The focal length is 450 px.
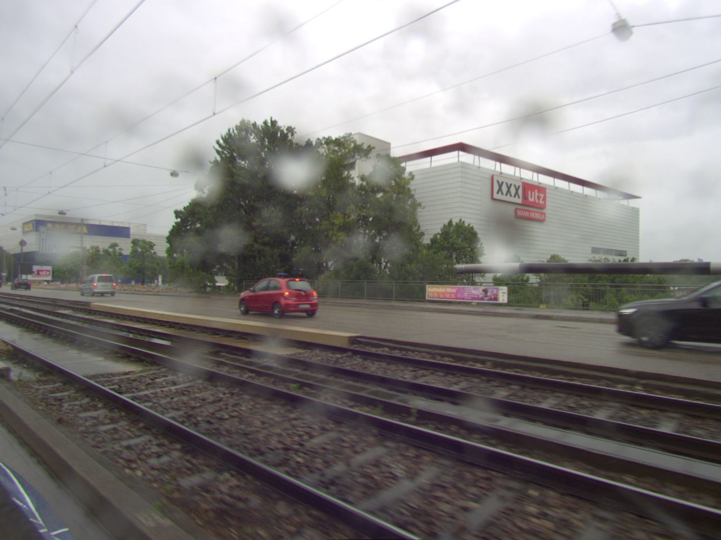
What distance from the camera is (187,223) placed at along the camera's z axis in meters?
43.0

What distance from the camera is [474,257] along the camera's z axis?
47591mm

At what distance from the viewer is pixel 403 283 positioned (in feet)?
103

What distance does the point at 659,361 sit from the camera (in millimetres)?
8161

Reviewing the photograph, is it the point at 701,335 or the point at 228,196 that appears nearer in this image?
the point at 701,335

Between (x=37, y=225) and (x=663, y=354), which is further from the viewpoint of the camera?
(x=37, y=225)

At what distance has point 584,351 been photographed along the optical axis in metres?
9.31

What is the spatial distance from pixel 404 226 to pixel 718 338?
88.5 ft

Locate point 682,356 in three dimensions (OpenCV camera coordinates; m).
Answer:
(6.46, 1.69, 8.74)

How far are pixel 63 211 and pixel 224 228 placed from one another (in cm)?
2211

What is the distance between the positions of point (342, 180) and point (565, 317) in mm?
23099

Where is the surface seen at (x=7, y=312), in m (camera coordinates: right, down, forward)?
(-13.67, 1.61, 18.08)

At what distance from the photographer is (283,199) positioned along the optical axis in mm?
43644

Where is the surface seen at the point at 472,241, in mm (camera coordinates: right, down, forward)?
(12438, -3021, 49360)

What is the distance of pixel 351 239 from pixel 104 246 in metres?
45.3

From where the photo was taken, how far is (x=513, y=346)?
9.86 m

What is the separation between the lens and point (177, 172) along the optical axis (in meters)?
29.6

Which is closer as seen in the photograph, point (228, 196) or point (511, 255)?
point (228, 196)

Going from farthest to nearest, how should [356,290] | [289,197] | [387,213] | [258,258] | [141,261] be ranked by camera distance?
1. [141,261]
2. [289,197]
3. [387,213]
4. [258,258]
5. [356,290]

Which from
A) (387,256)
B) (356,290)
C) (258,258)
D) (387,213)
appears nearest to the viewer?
(356,290)

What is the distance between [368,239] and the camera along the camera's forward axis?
117 feet

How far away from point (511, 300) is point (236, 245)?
2443 cm

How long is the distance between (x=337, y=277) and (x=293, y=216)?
11.1 m
